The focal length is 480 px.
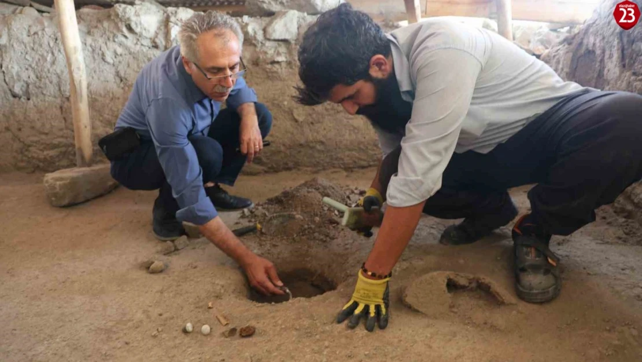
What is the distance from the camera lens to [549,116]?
1.70m

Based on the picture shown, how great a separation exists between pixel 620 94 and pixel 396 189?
0.85m

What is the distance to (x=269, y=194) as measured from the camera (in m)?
2.97

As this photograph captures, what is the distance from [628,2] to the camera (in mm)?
2336

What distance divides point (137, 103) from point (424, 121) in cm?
148

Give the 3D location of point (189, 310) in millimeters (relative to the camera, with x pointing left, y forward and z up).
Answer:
(486, 1761, -479)

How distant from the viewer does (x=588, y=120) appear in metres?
1.58

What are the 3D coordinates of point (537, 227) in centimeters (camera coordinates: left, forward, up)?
(-83, 183, -18)

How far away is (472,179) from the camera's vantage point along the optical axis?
1939 millimetres

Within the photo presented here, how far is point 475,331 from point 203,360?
88 cm

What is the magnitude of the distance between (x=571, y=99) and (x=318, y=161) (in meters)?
1.82

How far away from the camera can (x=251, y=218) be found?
258 centimetres

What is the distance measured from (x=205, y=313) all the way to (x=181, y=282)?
256 millimetres

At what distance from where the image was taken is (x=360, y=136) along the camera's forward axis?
10.6 feet

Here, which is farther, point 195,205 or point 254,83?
point 254,83

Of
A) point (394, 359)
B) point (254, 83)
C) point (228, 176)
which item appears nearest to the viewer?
point (394, 359)

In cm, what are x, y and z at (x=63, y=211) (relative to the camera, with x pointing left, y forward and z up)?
(149, 275, -17)

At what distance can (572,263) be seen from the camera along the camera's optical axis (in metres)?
1.87

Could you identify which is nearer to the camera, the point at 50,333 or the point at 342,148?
the point at 50,333

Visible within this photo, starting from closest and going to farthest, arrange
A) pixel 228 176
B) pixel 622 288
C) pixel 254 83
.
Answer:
pixel 622 288 → pixel 228 176 → pixel 254 83

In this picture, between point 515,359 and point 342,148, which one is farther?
point 342,148

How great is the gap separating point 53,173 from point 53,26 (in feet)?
3.46

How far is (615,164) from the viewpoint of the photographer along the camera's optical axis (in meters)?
1.54
